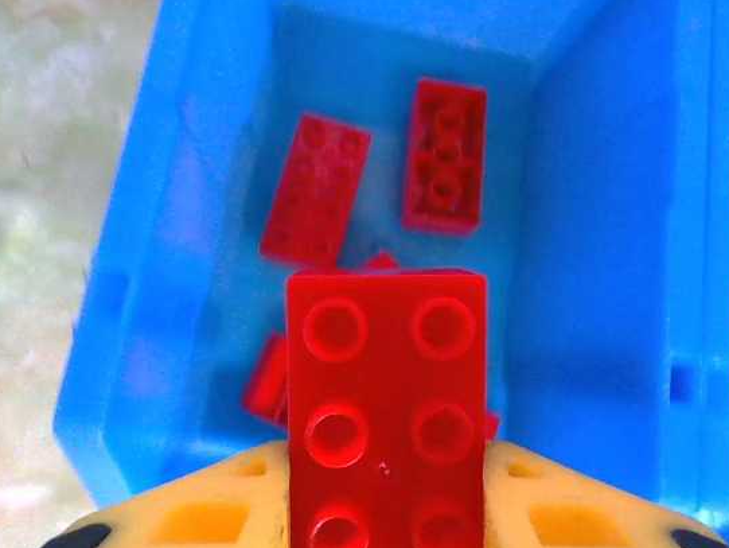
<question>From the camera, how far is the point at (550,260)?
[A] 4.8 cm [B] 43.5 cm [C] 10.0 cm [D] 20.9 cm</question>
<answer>D</answer>
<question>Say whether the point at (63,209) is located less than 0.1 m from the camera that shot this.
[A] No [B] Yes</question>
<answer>A</answer>
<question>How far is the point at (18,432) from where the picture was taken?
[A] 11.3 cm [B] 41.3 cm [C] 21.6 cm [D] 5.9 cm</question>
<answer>C</answer>
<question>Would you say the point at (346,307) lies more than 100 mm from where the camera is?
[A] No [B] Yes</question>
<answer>A</answer>
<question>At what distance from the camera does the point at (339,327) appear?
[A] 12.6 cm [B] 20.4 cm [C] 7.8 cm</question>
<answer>C</answer>
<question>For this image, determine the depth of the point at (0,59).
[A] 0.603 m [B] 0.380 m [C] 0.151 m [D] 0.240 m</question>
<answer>D</answer>
